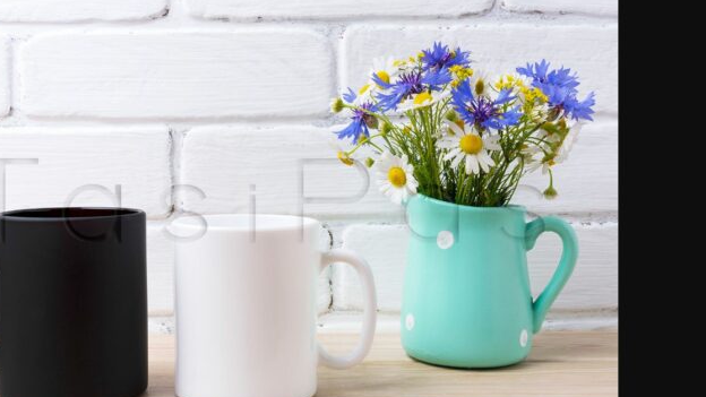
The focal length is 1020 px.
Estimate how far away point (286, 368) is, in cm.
49.8
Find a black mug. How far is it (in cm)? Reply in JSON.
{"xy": [59, 307], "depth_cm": 49.1}
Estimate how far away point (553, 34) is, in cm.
63.7
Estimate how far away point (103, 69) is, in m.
0.638
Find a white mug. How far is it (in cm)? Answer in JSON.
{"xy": [255, 309], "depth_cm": 48.9}
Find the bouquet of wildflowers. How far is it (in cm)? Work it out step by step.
Location: (459, 126)
Opposite edges: (337, 134), (592, 119)
Apparent span = sqrt((592 - 337)**2 + (134 - 119)**2) = 255 px
True span ~ 13.8 cm
Depth = focal length * true span / apparent span = 1020 * 13.8 / 255 = 55.2 cm
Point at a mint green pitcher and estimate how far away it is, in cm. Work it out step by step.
Location: (475, 284)
Opposite edges: (438, 362), (509, 207)
Apparent span = sqrt((509 - 438)**2 + (362 - 207)**2) = 170 px
True span ~ 9.4 cm
Depth = focal length * true span / apparent span = 1020 * 9.4 / 170 = 56.4 cm
